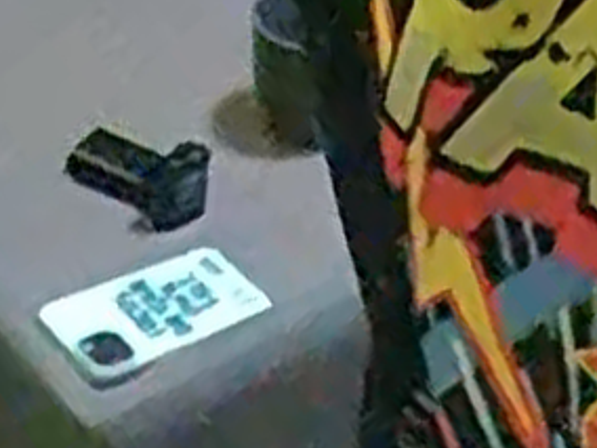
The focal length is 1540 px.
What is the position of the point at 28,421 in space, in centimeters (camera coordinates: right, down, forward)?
(-23.9, 17.5, 136.3)

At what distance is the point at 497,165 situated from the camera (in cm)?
30.4

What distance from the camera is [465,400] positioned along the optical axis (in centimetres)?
32.4

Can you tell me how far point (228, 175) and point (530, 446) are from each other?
82.1 cm

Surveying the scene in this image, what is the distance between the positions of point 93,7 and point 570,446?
1.18 meters

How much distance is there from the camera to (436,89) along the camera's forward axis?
1.004 feet

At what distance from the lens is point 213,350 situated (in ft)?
3.26

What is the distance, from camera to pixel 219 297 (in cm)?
103.5

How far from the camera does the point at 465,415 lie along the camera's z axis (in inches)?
12.78

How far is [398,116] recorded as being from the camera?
0.32 meters

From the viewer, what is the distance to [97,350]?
972 mm

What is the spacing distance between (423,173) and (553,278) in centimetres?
3.4

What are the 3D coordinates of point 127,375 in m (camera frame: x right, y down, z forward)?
(-0.108, 0.095, 0.969)

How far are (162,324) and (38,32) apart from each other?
50.5 centimetres

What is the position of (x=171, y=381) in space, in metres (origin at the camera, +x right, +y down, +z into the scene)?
(-0.081, 0.100, 0.982)

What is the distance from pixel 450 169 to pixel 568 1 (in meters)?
0.04

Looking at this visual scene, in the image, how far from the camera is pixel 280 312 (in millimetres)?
1025
